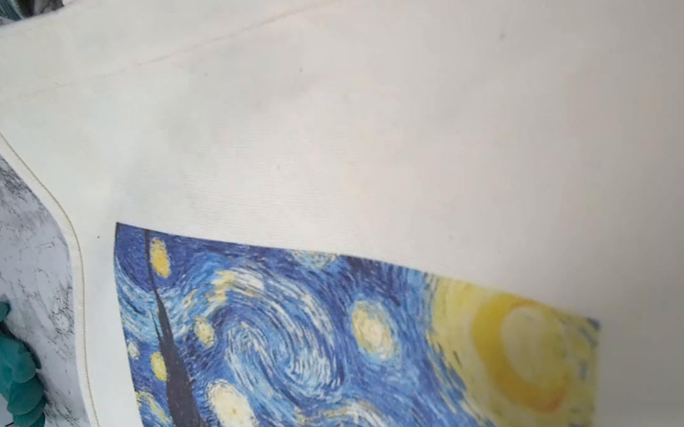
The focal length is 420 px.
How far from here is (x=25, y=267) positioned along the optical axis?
401 millimetres

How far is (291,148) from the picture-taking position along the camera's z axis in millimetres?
124

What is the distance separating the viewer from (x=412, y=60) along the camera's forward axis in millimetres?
98

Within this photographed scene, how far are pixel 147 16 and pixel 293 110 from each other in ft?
0.208

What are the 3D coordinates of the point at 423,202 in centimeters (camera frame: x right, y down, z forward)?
(2.1, -0.2, 10.4)

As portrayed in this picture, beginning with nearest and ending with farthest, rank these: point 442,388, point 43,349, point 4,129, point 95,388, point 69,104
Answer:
point 442,388, point 69,104, point 4,129, point 95,388, point 43,349

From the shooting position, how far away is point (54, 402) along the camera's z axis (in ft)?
1.457

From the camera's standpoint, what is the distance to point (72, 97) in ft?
0.621

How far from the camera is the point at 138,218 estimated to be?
19.2 centimetres

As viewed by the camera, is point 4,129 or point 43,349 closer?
point 4,129

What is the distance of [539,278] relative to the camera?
90 millimetres

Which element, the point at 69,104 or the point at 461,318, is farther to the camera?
the point at 69,104

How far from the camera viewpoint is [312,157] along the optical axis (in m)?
0.121

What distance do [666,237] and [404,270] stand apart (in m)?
0.059

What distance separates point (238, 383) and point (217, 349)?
0.016m

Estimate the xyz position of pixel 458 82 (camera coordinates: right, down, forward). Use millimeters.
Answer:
(26, -26, 93)

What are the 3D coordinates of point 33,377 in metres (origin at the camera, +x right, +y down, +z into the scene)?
(-0.303, 0.154, 0.435)

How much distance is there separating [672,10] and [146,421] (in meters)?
0.277

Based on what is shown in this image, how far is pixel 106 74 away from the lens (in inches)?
6.69

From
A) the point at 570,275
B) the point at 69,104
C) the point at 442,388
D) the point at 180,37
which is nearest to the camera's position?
the point at 570,275

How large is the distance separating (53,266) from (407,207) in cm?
33.3

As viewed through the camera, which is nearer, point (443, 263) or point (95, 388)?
point (443, 263)

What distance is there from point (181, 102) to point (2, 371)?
1.610ft
